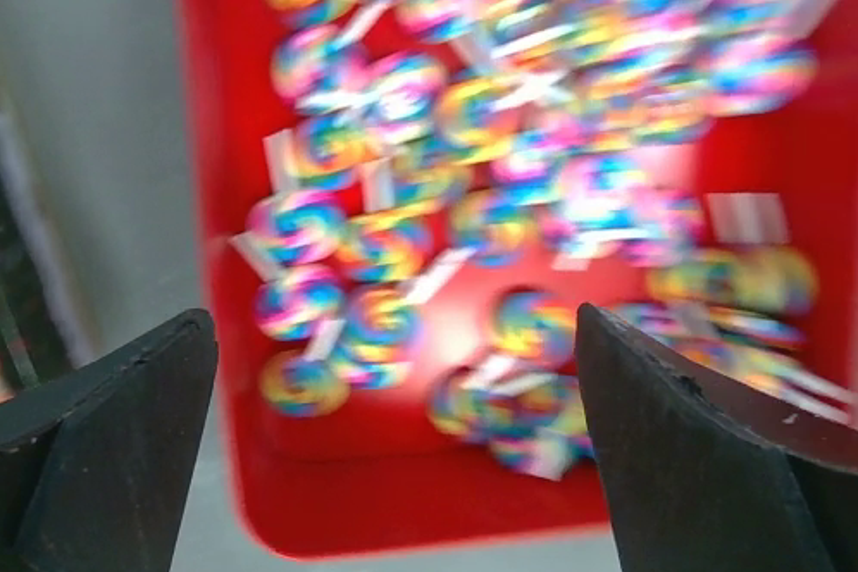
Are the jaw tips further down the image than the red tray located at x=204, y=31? Yes.
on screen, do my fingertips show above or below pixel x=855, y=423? Above.
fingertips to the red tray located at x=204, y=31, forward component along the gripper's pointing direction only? 9.0 cm.
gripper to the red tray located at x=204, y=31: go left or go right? Left.
